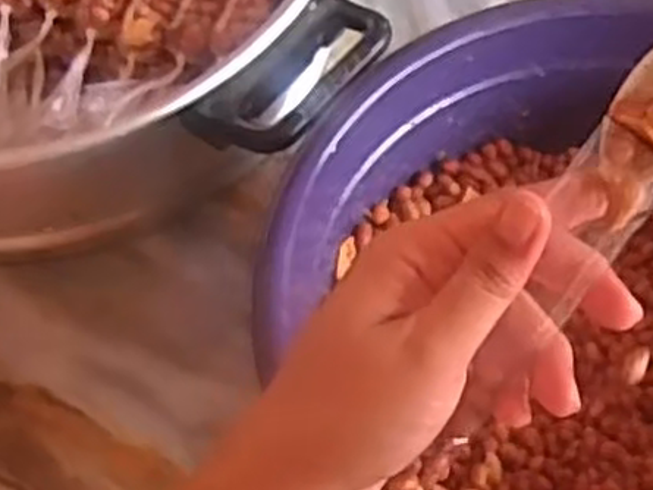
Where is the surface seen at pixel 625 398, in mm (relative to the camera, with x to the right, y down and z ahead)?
(151, 77, 491)

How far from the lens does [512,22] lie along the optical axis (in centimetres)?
51.1

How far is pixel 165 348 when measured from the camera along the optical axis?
554 mm

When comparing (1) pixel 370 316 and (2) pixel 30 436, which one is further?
(2) pixel 30 436

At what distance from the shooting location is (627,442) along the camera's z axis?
46.7cm

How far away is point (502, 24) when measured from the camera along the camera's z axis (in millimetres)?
509

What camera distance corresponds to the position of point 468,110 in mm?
534

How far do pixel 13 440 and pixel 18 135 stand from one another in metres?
0.156

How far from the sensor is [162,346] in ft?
1.817

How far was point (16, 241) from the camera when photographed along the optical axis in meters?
0.575

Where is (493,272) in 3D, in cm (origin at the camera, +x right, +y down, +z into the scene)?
(5.0, 0.8, 29.5)

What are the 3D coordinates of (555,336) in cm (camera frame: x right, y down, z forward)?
(7.4, 3.0, 32.0)

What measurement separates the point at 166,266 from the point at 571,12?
26.0cm

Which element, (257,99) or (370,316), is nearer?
(370,316)

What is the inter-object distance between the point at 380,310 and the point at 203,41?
0.268m

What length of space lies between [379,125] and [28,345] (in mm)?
223

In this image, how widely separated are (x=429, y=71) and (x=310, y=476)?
272 millimetres

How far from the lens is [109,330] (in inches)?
21.82

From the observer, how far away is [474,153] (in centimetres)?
55.6

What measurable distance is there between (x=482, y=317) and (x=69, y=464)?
0.297 m
